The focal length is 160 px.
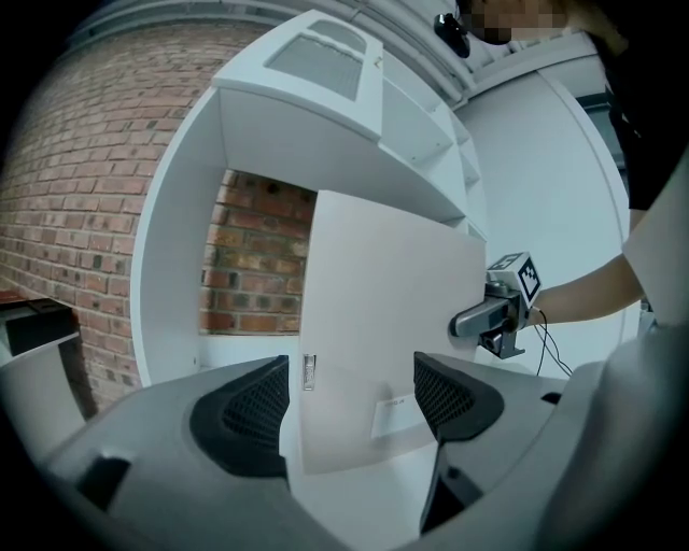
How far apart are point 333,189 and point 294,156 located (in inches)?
6.05

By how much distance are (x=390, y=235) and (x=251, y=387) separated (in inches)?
5.89

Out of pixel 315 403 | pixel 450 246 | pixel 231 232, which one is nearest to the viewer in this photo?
pixel 315 403

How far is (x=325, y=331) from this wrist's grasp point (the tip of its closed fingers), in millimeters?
33

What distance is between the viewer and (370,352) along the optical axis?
0.140 m

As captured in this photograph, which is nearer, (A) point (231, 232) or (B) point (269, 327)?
(A) point (231, 232)

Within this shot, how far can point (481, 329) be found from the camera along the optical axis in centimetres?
16.5

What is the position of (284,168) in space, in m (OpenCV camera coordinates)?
(-0.159, -0.266, 0.345)

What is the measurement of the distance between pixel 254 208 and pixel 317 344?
470 millimetres

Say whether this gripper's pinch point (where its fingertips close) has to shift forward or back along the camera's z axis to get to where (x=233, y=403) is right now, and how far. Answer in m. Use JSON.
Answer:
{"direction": "back", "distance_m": 0.069}

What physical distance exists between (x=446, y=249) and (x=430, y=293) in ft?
0.187

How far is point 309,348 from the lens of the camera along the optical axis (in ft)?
0.404

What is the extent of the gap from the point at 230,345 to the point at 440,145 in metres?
0.973

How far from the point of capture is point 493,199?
59.3 centimetres

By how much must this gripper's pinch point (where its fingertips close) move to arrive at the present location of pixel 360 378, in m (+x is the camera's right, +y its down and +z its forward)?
(0.002, 0.041, 0.026)

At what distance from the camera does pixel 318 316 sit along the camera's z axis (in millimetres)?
127

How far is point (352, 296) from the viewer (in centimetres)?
13.6

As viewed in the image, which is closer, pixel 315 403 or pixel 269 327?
pixel 315 403

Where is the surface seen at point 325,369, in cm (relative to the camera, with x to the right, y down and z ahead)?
(-2.0, 8.0, 12.7)

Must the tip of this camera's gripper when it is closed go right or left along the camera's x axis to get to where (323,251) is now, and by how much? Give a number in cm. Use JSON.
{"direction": "left", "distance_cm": 2.9}

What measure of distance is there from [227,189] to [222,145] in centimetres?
17.1

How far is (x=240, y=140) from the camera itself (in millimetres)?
239

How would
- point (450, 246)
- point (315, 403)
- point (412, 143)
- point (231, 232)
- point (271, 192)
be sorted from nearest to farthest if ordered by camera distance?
point (315, 403), point (450, 246), point (231, 232), point (271, 192), point (412, 143)

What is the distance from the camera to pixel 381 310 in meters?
0.145

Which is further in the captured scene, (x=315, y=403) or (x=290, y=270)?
(x=290, y=270)

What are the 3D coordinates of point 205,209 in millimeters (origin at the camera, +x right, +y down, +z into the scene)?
(-303, -140, 264)

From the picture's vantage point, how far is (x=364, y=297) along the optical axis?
14.0 cm
